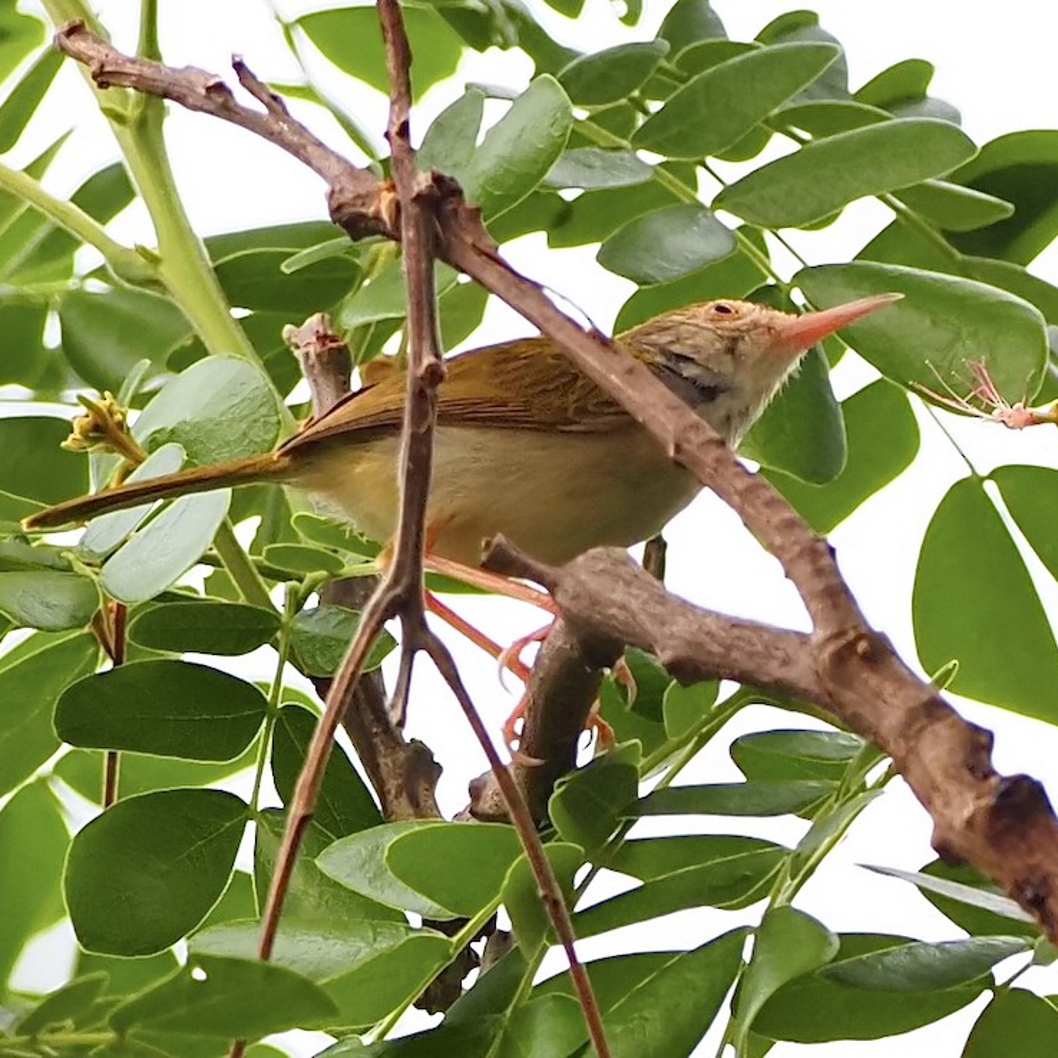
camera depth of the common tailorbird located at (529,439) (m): 0.373
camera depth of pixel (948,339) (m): 0.307
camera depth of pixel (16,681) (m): 0.315
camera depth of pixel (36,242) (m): 0.380
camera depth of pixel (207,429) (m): 0.297
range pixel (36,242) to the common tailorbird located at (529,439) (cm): 7.1
